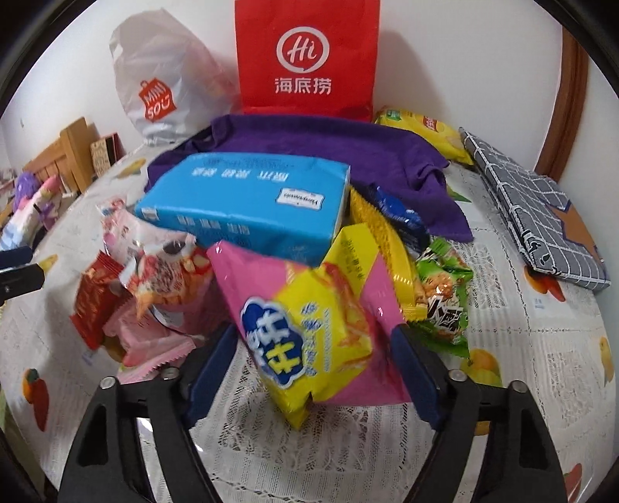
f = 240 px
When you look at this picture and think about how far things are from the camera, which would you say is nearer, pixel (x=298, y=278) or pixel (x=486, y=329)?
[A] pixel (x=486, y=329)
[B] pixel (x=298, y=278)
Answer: [B] pixel (x=298, y=278)
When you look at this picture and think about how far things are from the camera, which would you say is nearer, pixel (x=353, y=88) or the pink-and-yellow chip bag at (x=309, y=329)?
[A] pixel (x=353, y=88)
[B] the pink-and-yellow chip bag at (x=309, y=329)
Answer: [B] the pink-and-yellow chip bag at (x=309, y=329)
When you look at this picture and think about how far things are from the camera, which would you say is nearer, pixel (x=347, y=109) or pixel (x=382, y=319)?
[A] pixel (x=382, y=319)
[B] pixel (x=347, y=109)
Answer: [A] pixel (x=382, y=319)
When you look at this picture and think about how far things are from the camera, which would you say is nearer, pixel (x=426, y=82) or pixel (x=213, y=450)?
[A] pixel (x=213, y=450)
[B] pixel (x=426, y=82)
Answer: [A] pixel (x=213, y=450)
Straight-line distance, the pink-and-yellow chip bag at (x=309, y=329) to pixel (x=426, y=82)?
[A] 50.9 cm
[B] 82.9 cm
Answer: [A] 50.9 cm
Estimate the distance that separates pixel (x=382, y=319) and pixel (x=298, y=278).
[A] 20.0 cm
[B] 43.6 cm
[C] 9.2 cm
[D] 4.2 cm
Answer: [D] 4.2 cm
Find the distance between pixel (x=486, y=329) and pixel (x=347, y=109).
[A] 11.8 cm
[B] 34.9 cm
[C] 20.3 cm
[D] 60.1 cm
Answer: [B] 34.9 cm
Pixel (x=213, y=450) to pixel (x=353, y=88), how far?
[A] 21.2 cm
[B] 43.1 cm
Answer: [B] 43.1 cm
